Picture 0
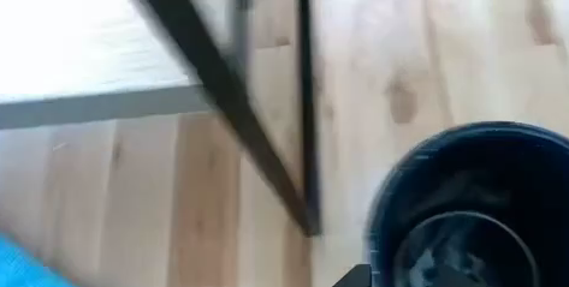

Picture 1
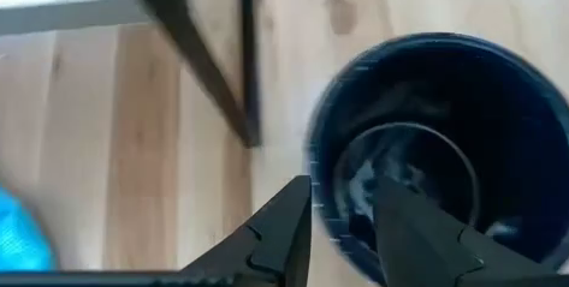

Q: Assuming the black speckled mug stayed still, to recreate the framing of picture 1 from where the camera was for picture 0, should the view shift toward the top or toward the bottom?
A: toward the bottom
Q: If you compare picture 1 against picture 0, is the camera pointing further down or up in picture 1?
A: down
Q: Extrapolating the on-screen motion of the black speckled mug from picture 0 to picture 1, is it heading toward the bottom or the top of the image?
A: the top
